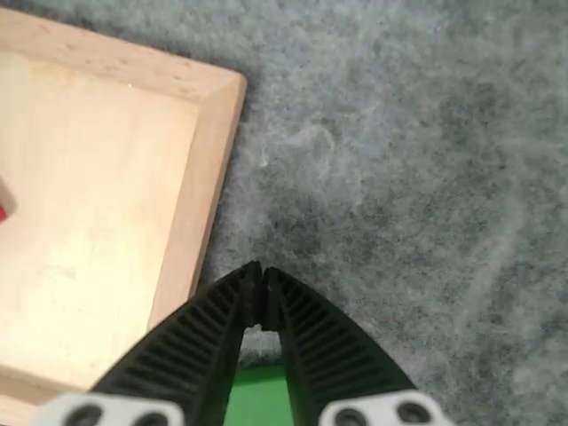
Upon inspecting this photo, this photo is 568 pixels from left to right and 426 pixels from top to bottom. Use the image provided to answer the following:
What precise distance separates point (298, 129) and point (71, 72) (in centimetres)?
6.8

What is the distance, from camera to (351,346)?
3.50 inches

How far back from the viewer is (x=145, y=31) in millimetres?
116

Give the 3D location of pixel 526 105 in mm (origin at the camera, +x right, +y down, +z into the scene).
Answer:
(65, -30, 112)

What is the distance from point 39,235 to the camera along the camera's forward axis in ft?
0.404

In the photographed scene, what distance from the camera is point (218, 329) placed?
9.4 cm

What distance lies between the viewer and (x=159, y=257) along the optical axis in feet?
0.402

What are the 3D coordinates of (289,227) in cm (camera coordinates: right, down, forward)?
(-0.1, 0.4, 12.0)

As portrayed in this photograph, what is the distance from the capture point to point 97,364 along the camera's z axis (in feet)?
0.419

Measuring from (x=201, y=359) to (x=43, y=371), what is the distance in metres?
0.078

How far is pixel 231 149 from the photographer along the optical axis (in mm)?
116

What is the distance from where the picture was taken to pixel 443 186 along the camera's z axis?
0.116 meters

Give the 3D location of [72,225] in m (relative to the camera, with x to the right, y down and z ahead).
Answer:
(-0.067, 0.004, 0.122)

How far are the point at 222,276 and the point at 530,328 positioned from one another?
0.095m

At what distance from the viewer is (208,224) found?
0.116 m

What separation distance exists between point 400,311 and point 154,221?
0.080 metres
